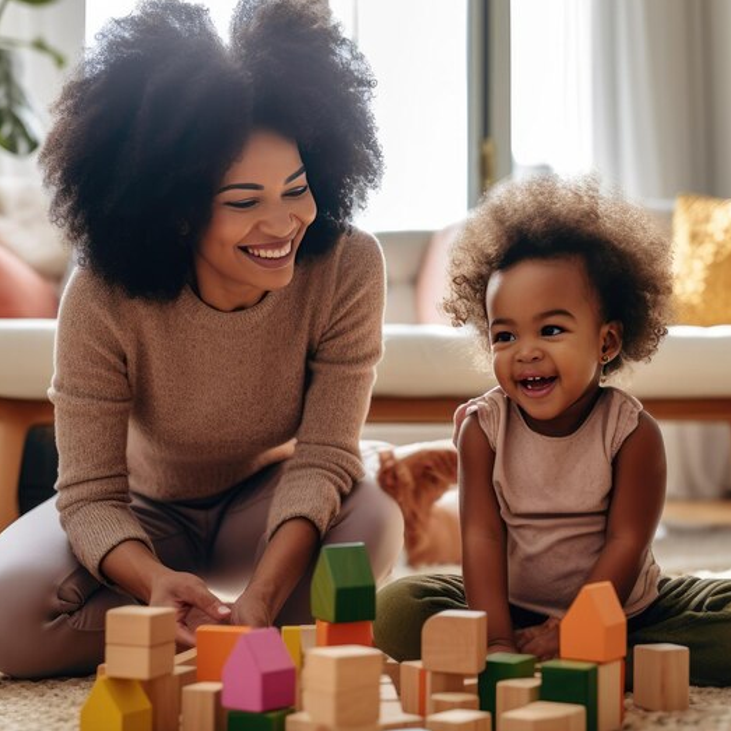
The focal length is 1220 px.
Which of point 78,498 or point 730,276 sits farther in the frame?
point 730,276

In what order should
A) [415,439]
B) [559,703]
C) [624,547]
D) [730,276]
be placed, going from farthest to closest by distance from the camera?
[415,439], [730,276], [624,547], [559,703]

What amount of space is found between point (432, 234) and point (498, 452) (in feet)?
6.29

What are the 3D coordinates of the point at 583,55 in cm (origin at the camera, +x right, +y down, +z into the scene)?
(71, -102, 401)

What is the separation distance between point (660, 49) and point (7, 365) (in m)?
2.72

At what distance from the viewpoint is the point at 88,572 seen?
134 cm

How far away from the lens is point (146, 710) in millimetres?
973

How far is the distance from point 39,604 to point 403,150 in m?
2.87

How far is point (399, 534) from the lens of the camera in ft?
4.94

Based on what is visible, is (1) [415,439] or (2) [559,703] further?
(1) [415,439]

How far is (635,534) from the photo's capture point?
1221mm

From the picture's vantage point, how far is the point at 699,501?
13.1 feet

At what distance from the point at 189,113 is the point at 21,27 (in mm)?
2565

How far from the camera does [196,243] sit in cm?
133

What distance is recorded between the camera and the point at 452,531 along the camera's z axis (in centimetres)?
238

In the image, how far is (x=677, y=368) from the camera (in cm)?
252

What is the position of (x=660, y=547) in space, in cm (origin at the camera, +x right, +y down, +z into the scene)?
(63, 39, 260)

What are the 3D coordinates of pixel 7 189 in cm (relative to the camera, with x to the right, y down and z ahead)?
(-88, -43, 301)

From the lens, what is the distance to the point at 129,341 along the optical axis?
4.45ft

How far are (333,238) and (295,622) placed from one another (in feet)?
1.48

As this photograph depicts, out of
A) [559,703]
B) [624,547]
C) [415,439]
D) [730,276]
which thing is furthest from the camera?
[415,439]

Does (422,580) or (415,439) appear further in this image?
(415,439)

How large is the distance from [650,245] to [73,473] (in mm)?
673
